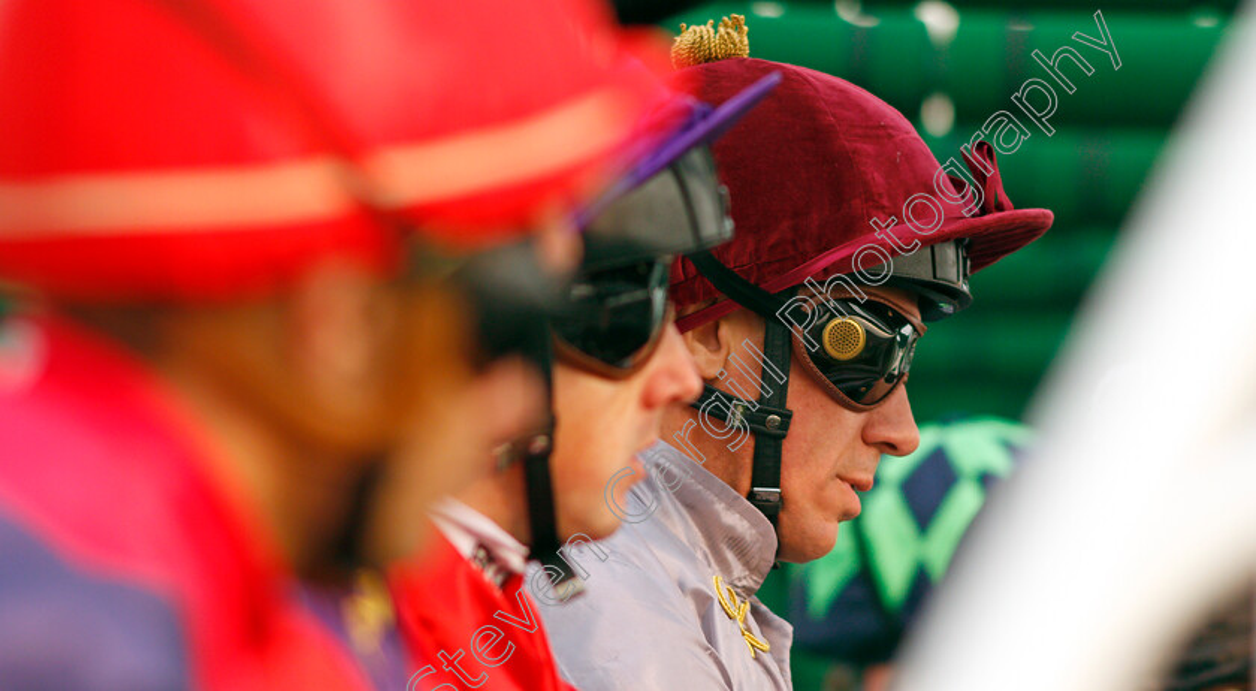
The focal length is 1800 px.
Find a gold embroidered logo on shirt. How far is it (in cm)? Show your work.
Pixel: (739, 615)
Edge pixels: (716, 576), (763, 651)
Size in the image = sqrt((763 - 716)**2 + (651 - 576)**2) = 89 px
Actual size ~ 6.1 cm
Distance = focal length * actual size / size in the image = 1800 * 6.1 / 89 = 123.4 cm
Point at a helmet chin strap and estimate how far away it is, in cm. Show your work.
Pixel: (770, 395)
Edge pixels: (731, 269), (773, 527)
Size in the image = sqrt((773 - 731)**2 + (527 - 269)**2) = 261 px
Actual size ~ 18.6 cm
Distance = focal length * actual size / size in the image = 1800 * 18.6 / 261 = 128.3 cm
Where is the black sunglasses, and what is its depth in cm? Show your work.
Pixel: (860, 349)
Edge pixels: (796, 349), (914, 349)
Size in the image = 914 - 796 = 118 px
Actual size ~ 8.4 cm
Distance = focal length * actual size / size in the image = 1800 * 8.4 / 118 = 128.1 cm
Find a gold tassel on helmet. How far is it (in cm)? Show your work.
Pixel: (710, 42)
Edge pixels: (672, 53), (748, 30)
Size in the image = sqrt((748 - 672)**2 + (53 - 30)**2) = 79 px
Actual size ~ 5.9 cm
Distance = focal length * actual size / size in the image = 1800 * 5.9 / 79 = 134.4 cm
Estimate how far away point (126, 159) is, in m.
0.74
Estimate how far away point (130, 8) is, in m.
0.74
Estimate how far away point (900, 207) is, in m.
1.29
